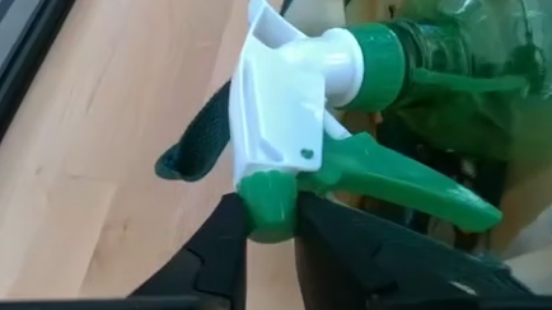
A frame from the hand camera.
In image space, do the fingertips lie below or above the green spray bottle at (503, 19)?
In the picture, the fingertips are below the green spray bottle at (503, 19).
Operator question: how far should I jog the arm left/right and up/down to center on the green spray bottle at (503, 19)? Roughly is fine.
Correction is 8 cm right and 5 cm up.
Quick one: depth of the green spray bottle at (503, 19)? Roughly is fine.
About 14 cm from the camera.
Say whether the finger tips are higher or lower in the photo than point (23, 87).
In the photo, the finger tips appear lower than point (23, 87).
